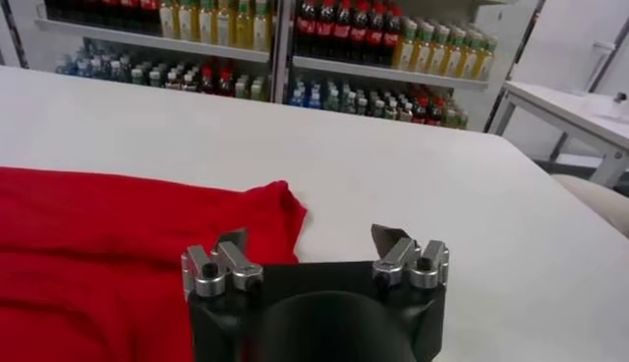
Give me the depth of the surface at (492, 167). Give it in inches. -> 21.7
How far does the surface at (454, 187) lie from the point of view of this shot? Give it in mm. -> 475
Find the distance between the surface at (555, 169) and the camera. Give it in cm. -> 249.2
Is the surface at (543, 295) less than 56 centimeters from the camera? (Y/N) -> Y.
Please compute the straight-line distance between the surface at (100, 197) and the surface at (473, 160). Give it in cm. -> 54.7
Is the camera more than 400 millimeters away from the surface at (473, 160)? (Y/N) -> Y.
